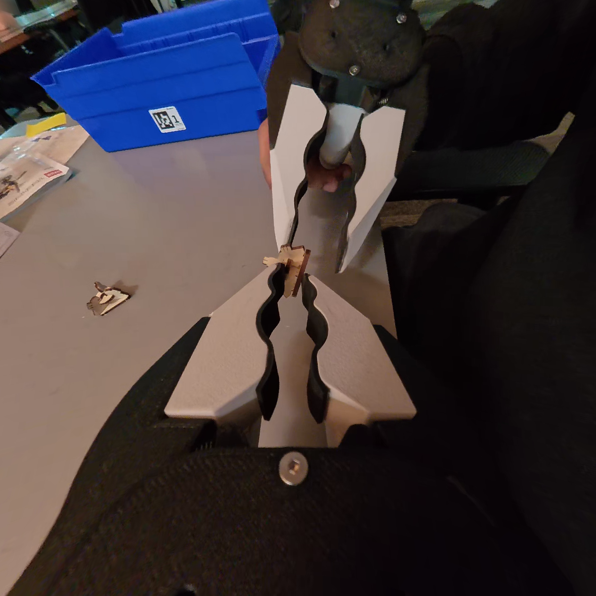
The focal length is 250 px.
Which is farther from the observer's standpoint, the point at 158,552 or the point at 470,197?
the point at 470,197

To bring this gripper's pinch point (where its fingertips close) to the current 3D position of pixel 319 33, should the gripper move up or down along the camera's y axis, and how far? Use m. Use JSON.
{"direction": "up", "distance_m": 0.139}

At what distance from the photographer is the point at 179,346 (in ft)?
0.276

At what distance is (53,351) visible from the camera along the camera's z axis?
21.6 cm

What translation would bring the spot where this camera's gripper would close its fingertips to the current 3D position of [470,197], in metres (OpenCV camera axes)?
(0.225, -0.116, 0.173)

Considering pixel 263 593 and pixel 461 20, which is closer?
pixel 263 593

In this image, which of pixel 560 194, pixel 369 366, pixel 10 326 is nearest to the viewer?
pixel 369 366

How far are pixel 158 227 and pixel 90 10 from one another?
2247mm

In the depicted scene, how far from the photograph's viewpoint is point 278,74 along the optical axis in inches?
5.79

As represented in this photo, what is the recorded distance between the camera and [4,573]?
0.461 feet

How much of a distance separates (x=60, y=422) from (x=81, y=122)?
415mm

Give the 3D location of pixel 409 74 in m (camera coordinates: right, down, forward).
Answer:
(0.065, -0.130, 0.146)

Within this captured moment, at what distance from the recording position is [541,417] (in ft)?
0.368

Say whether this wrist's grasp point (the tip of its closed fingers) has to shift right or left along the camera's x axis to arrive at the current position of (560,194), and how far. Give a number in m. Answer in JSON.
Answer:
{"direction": "right", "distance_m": 0.150}

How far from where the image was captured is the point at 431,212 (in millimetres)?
315

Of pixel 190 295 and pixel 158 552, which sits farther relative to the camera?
pixel 190 295

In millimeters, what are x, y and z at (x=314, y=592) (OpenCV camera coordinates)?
(2, 43, 37)

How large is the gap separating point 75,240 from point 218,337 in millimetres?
323

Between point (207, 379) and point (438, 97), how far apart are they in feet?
0.961

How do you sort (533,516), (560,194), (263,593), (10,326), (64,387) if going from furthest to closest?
(10,326)
(64,387)
(560,194)
(533,516)
(263,593)

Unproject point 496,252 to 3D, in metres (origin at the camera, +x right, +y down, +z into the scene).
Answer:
(0.129, -0.029, 0.163)

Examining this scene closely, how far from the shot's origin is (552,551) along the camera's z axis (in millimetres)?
99

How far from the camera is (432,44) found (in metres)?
0.206

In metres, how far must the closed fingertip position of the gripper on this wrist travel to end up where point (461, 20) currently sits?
0.256

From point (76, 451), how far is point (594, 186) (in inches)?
13.56

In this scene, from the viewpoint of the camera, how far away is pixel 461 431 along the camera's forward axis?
0.199 ft

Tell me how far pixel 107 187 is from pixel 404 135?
15.26 inches
